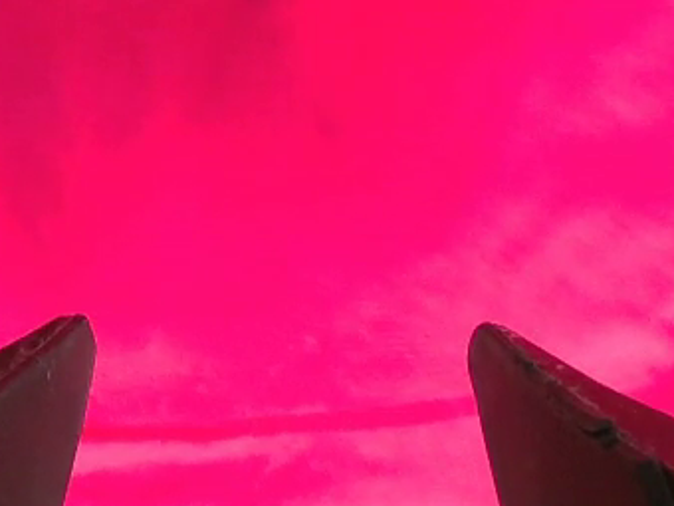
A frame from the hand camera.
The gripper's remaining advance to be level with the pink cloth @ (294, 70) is 4.6 cm.
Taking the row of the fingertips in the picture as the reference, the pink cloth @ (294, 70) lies above it.
